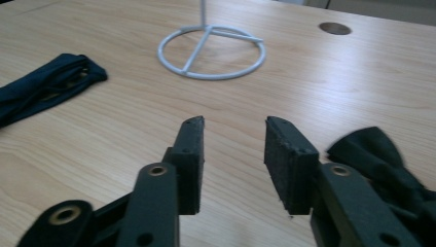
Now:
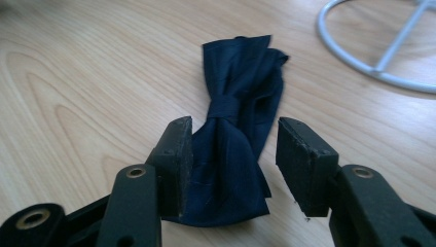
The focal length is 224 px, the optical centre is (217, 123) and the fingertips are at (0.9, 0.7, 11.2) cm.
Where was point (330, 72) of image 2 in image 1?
[159, 77]
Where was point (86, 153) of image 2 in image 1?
out of view
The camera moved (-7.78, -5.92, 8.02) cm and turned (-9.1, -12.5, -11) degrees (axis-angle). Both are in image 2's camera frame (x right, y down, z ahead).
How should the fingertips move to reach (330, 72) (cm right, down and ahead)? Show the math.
In image 1: (159, 77)
Lens distortion: small
Corrected for the turn = (159, 77) rotated by (9.1, 12.5, 11) degrees = (221, 34)
Disparity in x = 221 - 330 = -109 px
Pixels from centre = 221 - 217 = 4 px
Depth = (focal length * move right - pixels from centre * move ahead) / disparity = (224 * (-7.78) - 4 * 8.02) / (-109) = (-1742.72 - 32.08) / (-109) = -1774.8 / (-109) = 16.3 cm
Right of the camera = (x - centre x) * depth / focal length = (330 - 217) * 16.3 / 224 = 8.2 cm
Down from the camera = (y - centre y) * depth / focal length = (72 - 123) * 16.3 / 224 = -3.7 cm
From the fingertips = (right, down, depth) - fingertips = (8.2, -3.7, 16.3) - (0.9, 0.7, 11.2) = (7.3, -4.4, 5.1) cm
If I closed now, would that point be between the fingertips? no
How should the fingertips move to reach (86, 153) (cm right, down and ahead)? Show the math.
In image 1: out of view, so can't triangulate
Depth ≈ 12.8 cm
Right of the camera = (x - centre x) * depth / focal length = (86 - 217) * 12.8 / 224 = -7.5 cm
Down from the camera = (y - centre y) * depth / focal length = (153 - 123) * 12.8 / 224 = 1.7 cm
From the fingertips = (right, down, depth) - fingertips = (-7.5, 1.7, 12.8) - (0.9, 0.7, 11.2) = (-8.4, 1.0, 1.6) cm
If I closed now, would that point be between the fingertips? no
